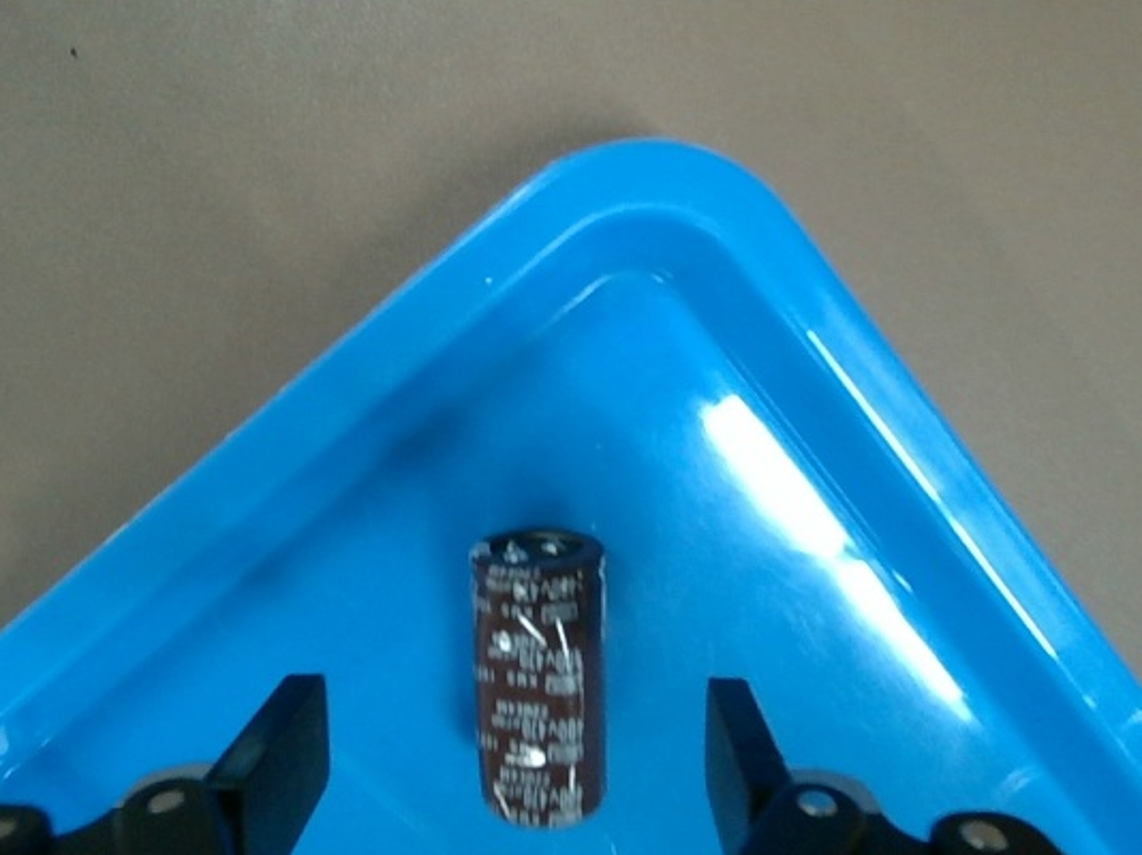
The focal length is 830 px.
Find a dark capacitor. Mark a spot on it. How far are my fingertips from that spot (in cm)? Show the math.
Where the fingertips would meet: pixel (515, 737), depth ≈ 16.4 cm
Dark capacitor: pixel (535, 674), depth ≈ 17.6 cm
Ahead = object depth - fingertip depth = 17.6 - 16.4 = 1.2 cm
Right of the fingertips ≈ 0.4 cm
Down from the fingertips ≈ -0.9 cm
Straight-line distance = sqrt(ahead^2 + right^2 + down^2) = sqrt(1.2^2 + 0.4^2 + (-0.9)^2) = 1.6 cm
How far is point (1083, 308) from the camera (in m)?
0.196
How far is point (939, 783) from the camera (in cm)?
21.4
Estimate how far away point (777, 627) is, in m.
0.206
